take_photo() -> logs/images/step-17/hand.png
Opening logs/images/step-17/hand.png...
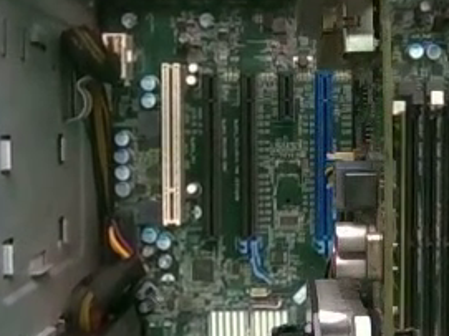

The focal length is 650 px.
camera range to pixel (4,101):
248mm
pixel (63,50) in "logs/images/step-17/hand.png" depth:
313mm
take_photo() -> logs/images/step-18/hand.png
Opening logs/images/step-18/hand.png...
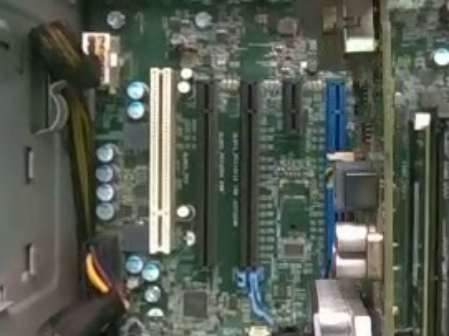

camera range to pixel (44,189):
283mm
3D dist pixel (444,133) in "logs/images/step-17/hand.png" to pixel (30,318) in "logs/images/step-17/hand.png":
225mm
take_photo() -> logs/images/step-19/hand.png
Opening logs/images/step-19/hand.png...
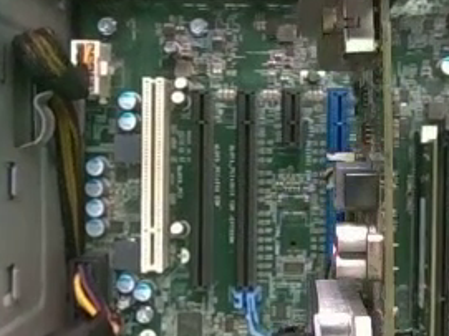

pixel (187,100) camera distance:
298mm
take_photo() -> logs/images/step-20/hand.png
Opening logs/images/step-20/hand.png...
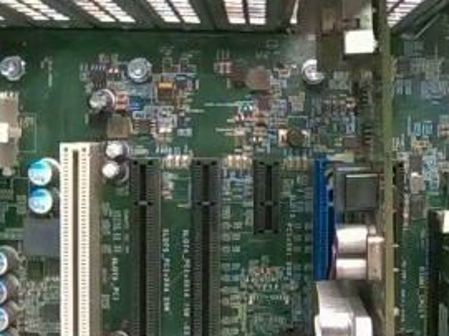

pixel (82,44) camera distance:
224mm
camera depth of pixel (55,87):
225mm
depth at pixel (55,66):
225mm
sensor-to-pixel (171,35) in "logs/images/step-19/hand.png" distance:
302mm
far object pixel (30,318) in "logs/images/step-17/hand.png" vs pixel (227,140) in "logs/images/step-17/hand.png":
pixel (227,140) in "logs/images/step-17/hand.png"
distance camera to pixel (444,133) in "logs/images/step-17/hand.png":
346mm
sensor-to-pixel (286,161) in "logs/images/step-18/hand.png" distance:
313mm
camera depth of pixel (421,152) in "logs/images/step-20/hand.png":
219mm
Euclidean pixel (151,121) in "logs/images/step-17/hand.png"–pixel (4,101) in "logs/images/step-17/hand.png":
118mm
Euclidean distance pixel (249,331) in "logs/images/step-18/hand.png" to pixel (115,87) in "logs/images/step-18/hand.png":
134mm
